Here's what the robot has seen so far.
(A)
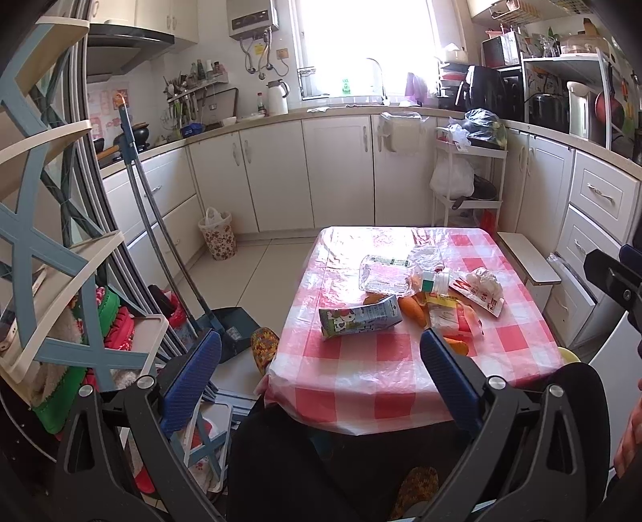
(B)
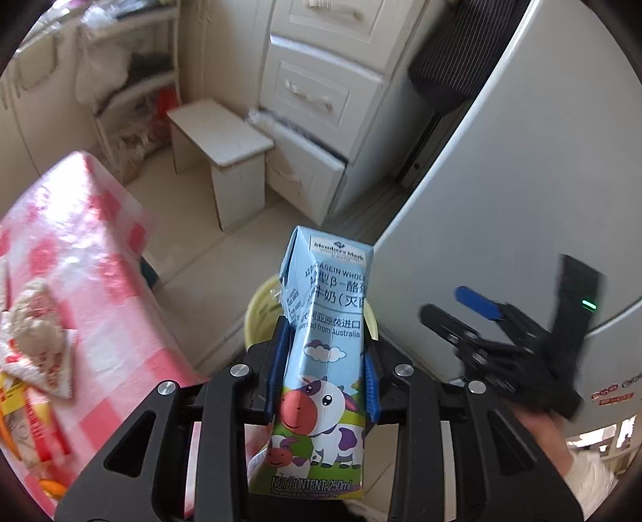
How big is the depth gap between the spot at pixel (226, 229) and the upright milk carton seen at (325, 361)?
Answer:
637 millimeters
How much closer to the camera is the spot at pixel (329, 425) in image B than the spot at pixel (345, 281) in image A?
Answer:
443 millimeters
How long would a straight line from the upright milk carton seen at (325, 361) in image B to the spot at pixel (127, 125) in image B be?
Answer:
1145 millimeters
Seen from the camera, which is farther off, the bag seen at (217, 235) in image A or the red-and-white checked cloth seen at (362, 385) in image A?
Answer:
the bag
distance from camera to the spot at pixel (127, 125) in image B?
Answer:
666 millimeters
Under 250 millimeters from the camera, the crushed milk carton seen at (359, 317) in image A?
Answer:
no
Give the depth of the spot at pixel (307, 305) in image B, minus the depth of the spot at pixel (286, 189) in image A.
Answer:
-1323 millimeters
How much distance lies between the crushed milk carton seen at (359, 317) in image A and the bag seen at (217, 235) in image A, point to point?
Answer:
1272 millimeters
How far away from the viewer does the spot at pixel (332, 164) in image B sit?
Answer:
535 millimeters
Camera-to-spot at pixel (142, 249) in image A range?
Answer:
984 millimeters
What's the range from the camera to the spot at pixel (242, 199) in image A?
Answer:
1478 millimeters
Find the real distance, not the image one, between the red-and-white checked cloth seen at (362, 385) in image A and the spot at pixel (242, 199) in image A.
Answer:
1408 millimeters
